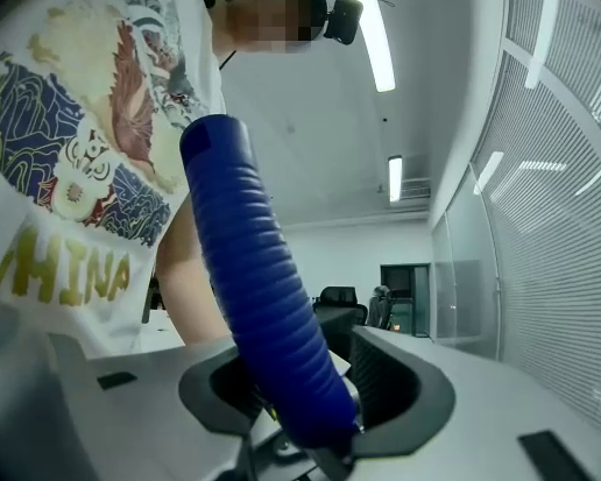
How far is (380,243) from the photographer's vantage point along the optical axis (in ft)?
13.07

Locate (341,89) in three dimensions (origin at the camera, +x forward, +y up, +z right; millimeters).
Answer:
(1998, 2155, 550)

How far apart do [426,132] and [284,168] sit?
2.98m

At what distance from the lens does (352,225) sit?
4.38 meters

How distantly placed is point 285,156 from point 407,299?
13.971ft

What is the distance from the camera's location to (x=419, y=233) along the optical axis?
11.813 ft

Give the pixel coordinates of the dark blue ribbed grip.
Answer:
(266, 305)

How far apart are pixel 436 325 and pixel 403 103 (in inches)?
167.94

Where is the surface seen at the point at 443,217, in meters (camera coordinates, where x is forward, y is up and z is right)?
(2.524, 0.416, 2.495)

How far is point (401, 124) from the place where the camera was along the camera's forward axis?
2403 millimetres

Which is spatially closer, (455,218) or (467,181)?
(467,181)

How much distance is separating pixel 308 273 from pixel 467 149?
415.0 centimetres

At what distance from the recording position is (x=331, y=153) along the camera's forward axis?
3.28 metres

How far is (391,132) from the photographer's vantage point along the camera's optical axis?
2.60 metres

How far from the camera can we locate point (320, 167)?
3.71 m

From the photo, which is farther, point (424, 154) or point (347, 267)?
point (347, 267)

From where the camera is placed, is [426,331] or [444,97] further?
[426,331]

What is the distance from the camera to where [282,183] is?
4.38 meters
